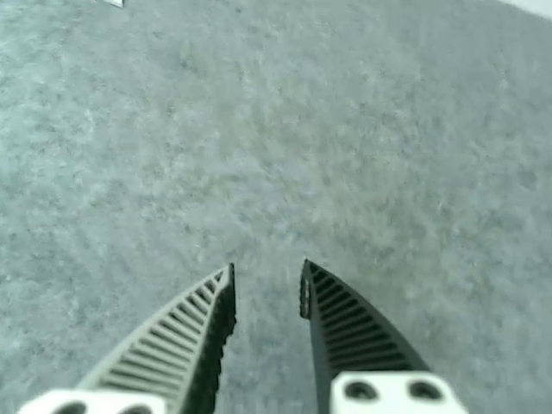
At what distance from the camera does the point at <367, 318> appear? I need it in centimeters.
About 9.9 centimeters.

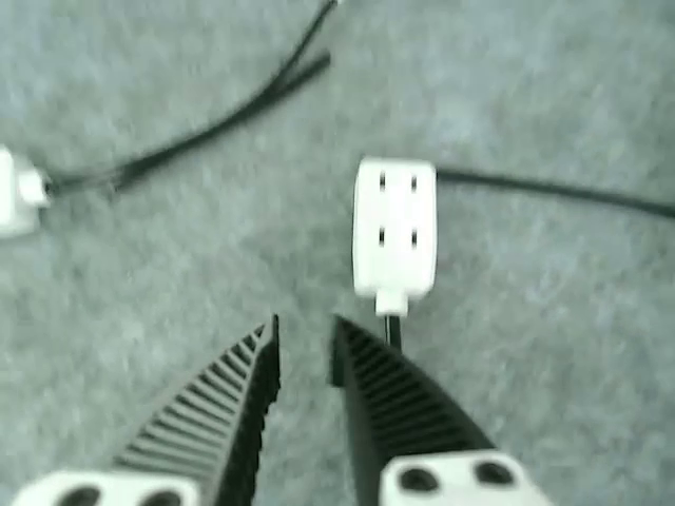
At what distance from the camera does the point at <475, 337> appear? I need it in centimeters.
About 18.6 centimeters.

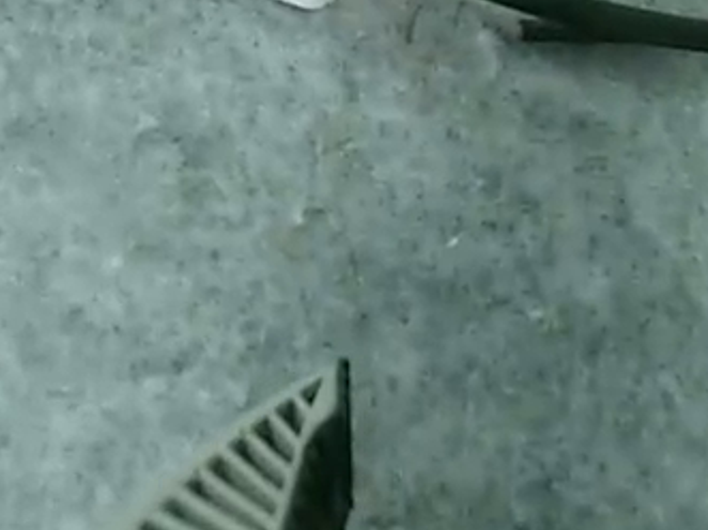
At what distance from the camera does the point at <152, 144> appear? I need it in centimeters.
About 15.4 centimeters.

